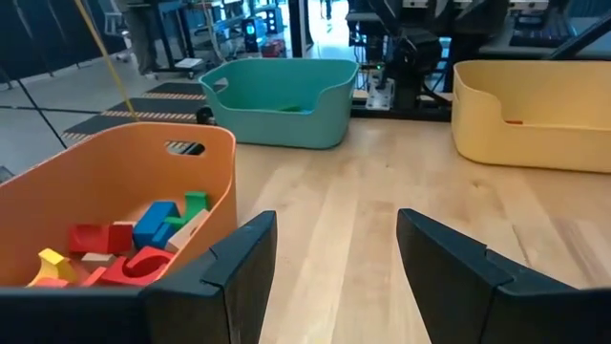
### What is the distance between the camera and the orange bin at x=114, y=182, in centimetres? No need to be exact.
40

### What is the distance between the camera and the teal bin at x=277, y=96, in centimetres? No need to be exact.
69

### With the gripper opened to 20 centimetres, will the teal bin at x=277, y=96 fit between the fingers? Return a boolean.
False

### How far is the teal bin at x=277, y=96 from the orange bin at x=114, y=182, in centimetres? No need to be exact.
39

